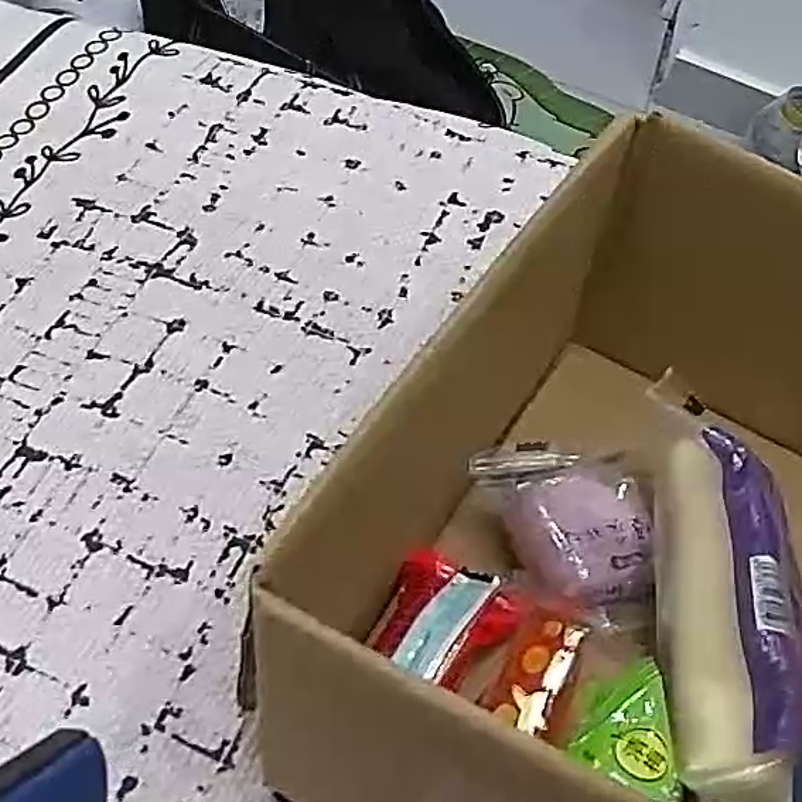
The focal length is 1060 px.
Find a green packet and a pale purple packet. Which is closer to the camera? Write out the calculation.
Green packet: pixel (623, 733), depth ≈ 25.1 cm
Pale purple packet: pixel (576, 516), depth ≈ 30.2 cm
Comparison: 25.1 < 30.2
Closer to the camera: green packet
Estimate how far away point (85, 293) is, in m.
0.362
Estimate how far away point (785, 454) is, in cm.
36.6
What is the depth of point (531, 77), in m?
1.364
